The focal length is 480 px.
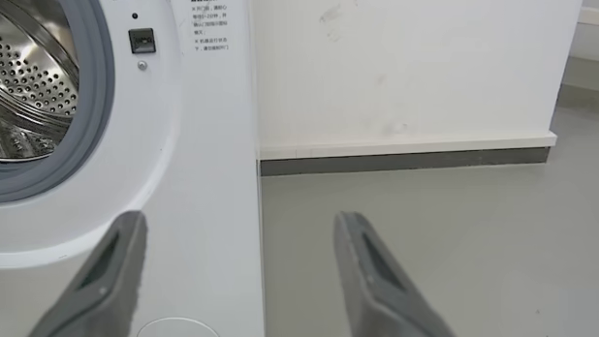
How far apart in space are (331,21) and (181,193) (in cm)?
65.0

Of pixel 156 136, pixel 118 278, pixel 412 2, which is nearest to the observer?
pixel 118 278

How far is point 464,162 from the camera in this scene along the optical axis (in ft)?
3.914

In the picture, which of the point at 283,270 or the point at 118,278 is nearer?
the point at 118,278

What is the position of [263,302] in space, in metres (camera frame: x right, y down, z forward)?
(-0.046, 0.166, 0.582)

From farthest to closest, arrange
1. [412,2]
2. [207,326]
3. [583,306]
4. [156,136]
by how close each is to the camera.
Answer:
[412,2] → [583,306] → [207,326] → [156,136]

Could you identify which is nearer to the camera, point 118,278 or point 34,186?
point 118,278

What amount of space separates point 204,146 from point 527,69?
88.6 cm

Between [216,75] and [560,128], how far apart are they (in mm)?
1213

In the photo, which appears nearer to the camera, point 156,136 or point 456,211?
point 156,136

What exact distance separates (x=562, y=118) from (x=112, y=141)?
1.318 metres

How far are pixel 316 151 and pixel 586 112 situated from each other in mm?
830

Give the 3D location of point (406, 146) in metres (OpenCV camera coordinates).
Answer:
(0.240, -0.048, 1.158)

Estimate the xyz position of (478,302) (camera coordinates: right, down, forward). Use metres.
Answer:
(0.290, 0.222, 0.822)

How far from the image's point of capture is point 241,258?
542 mm

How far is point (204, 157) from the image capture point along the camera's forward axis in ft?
1.552

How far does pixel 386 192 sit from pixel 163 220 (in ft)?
2.285

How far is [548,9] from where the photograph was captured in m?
1.060

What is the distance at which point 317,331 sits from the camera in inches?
29.79

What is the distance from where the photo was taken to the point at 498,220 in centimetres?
102.3

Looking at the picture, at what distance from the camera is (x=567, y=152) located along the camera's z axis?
126.4 cm

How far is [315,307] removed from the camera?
0.802 metres

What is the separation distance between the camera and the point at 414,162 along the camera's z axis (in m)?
1.180
